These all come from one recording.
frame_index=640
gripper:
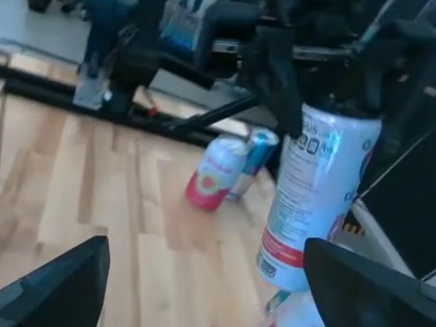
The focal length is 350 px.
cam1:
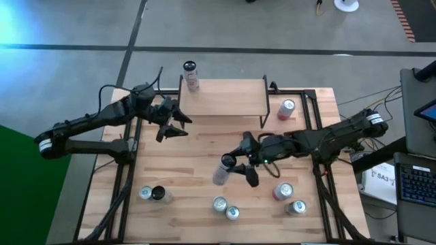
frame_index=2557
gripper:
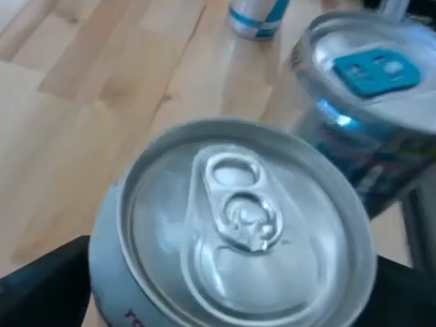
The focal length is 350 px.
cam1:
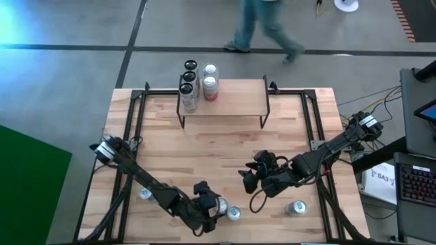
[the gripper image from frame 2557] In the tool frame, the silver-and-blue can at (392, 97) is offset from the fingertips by 4.5 cm right, 4.8 cm up and 0.6 cm back.
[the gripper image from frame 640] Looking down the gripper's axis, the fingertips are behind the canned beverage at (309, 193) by 14.4 cm.
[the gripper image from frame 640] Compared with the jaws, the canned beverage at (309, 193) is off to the right.
